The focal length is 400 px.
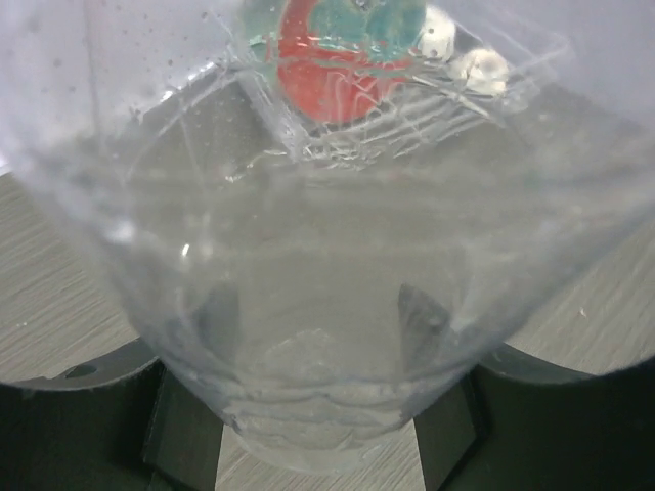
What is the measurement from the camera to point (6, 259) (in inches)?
18.00

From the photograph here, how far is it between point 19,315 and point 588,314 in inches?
24.08

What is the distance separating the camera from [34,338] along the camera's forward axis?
406 millimetres

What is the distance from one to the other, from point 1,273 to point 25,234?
0.177ft

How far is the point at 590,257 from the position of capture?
478mm

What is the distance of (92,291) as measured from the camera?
43.7 centimetres

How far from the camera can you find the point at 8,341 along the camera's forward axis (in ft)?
1.325

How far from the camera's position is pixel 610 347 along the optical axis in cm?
41.6

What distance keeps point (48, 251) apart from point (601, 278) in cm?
64.5

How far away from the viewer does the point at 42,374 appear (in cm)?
38.5

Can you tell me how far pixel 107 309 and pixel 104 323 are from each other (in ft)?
0.053

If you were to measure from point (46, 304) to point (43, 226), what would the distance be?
0.369 feet

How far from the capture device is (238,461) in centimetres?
34.9

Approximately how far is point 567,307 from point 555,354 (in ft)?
0.202

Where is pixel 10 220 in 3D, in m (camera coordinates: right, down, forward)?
(-0.390, -0.033, 0.488)

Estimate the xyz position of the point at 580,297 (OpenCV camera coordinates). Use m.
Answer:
(0.284, 0.056, 0.448)

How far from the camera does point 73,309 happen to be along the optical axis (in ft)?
1.392

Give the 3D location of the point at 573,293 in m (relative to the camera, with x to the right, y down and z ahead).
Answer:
(0.277, 0.051, 0.451)
